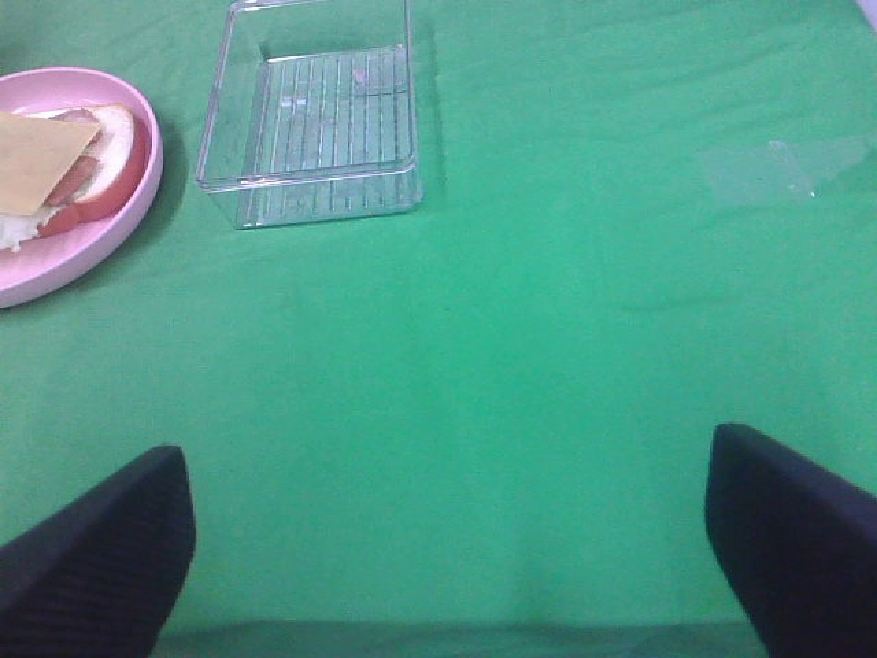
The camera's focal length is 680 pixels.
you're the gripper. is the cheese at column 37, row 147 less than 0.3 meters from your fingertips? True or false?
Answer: false
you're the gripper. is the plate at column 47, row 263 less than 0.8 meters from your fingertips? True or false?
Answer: true
